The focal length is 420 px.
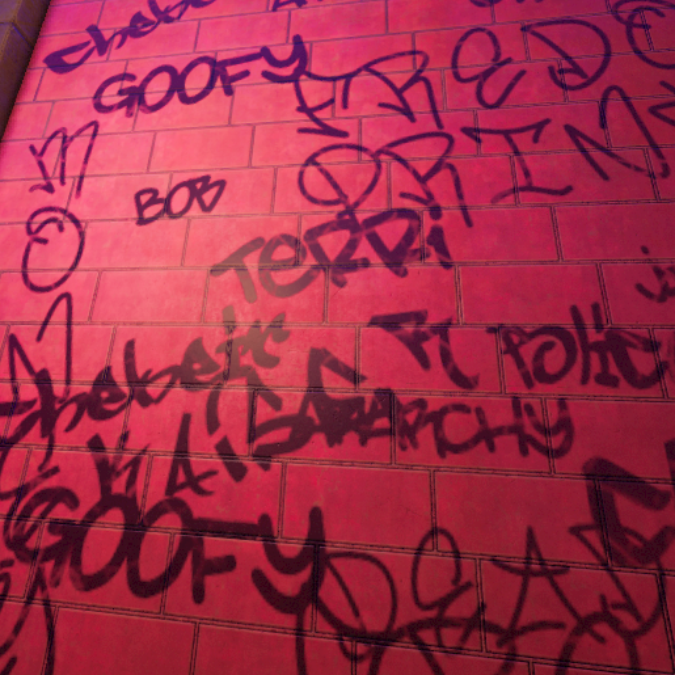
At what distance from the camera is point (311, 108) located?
384 centimetres

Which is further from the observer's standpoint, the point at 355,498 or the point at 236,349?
the point at 236,349

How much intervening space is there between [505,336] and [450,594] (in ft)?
5.60

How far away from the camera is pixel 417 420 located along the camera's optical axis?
2998mm

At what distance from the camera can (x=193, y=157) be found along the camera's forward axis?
3.78 m

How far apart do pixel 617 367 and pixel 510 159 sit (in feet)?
5.96

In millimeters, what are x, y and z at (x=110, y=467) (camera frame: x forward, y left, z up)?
(3037, 1686, -954)

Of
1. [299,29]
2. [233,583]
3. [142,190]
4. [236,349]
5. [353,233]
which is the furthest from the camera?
[299,29]

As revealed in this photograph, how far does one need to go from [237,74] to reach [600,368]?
413 cm

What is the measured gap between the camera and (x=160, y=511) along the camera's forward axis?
293 centimetres

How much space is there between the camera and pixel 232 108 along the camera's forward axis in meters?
3.91

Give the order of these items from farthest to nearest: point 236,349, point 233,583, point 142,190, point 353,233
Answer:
point 142,190 → point 353,233 → point 236,349 → point 233,583

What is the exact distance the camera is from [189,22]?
430cm

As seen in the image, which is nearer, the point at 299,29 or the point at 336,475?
the point at 336,475

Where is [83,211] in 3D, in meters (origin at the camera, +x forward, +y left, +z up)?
(3.70, 2.39, 1.19)

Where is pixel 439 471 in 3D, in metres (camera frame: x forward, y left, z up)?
(2.90, -0.67, -0.88)

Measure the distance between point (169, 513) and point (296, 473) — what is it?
0.94m

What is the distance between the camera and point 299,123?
3796 mm

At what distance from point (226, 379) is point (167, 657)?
5.85 feet

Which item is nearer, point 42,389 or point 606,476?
point 606,476

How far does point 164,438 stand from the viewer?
3071 millimetres

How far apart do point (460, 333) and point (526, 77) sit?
2.48m

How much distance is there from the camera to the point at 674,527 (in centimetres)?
274
